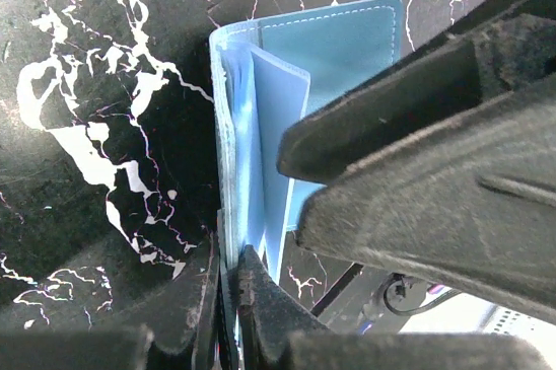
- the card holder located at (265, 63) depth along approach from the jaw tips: 6 cm
